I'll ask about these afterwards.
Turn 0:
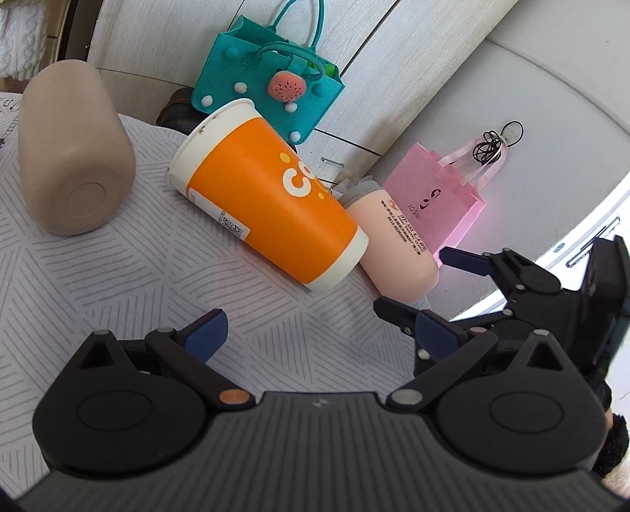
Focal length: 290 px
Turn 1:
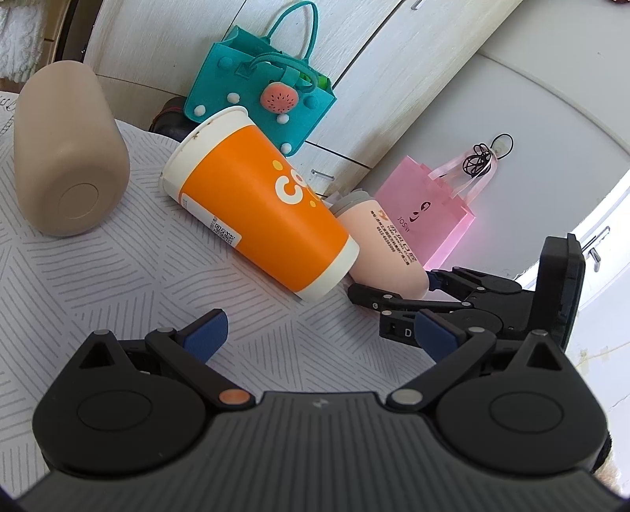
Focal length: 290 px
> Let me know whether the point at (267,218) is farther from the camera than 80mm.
Yes
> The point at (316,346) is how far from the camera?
205mm
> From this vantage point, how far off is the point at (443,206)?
735mm
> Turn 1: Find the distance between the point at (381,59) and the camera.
731mm
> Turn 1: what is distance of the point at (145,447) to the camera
38mm
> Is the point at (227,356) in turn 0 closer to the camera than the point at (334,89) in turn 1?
Yes
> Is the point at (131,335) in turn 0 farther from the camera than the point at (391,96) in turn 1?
No
